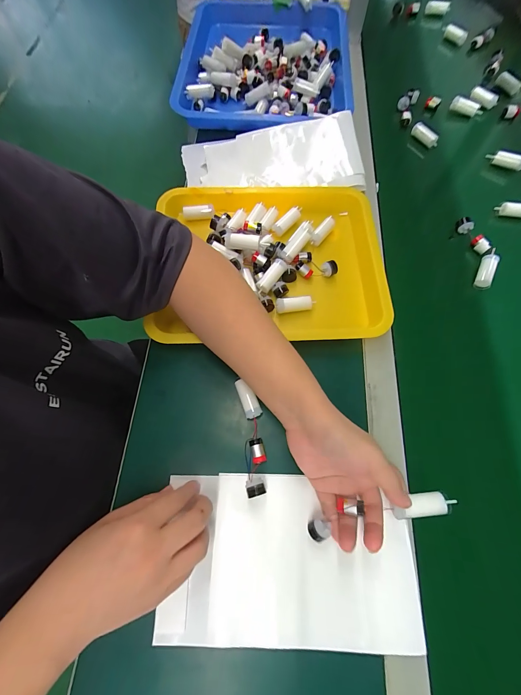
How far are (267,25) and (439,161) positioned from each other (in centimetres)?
73.7

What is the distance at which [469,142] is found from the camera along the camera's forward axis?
94.2cm

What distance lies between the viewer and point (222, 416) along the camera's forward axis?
0.360 meters

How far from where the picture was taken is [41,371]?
0.847 feet

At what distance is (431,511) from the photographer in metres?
0.278

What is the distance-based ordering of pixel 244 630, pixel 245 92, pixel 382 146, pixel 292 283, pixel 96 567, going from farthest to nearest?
pixel 382 146, pixel 245 92, pixel 292 283, pixel 244 630, pixel 96 567

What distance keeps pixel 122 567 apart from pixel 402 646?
0.267m

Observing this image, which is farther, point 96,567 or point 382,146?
point 382,146

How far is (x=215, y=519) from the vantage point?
0.320m

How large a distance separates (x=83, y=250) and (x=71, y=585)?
0.268 meters

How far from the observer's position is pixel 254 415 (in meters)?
0.349

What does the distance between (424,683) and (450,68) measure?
1.219 meters

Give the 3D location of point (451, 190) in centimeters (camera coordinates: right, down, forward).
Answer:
(79.7, -65.7, 119.6)

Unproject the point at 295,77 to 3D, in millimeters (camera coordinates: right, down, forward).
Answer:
(71, -543, 575)

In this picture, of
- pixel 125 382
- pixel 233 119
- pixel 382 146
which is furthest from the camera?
pixel 382 146

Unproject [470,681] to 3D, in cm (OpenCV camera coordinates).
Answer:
(22.0, 34.9, 29.9)

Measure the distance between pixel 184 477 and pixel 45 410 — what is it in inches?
6.36

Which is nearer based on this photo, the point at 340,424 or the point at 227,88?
the point at 340,424

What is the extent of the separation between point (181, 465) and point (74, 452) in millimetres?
112

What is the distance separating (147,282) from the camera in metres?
0.287

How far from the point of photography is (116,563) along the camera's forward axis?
232 millimetres

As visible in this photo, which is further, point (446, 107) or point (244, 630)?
point (446, 107)

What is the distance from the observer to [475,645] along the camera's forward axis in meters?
0.319
